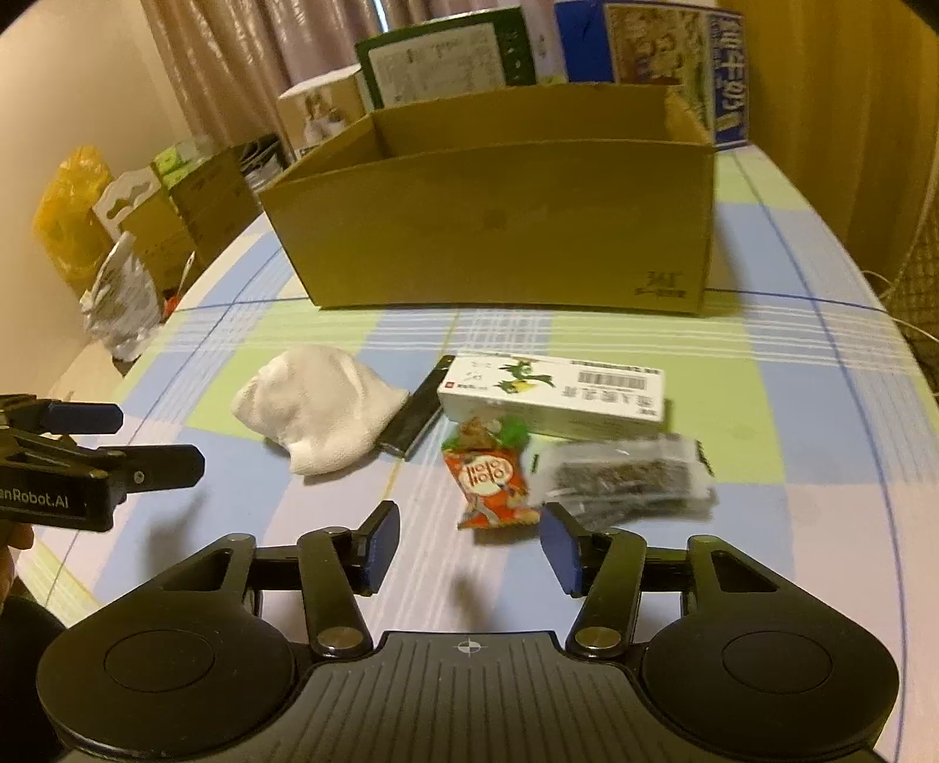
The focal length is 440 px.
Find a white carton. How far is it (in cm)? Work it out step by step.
Pixel: (558, 395)
Edges: (441, 384), (664, 409)
Size in pixels = sqrt((664 - 441)^2 + (409 - 384)^2) = 224 px
Actual size ≈ 12.7 cm
Distance = focal length * actual size / size in pixels = 440 * 12.7 / 224 = 24.9 cm
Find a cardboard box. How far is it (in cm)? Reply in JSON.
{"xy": [543, 194], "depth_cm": 25.1}
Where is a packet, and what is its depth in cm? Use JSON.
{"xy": [480, 456], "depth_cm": 23.6}
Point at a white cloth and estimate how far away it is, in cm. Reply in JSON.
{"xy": [321, 404], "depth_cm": 25.4}
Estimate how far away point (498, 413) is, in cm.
25.2
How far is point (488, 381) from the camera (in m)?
0.253
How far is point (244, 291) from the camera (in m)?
0.466
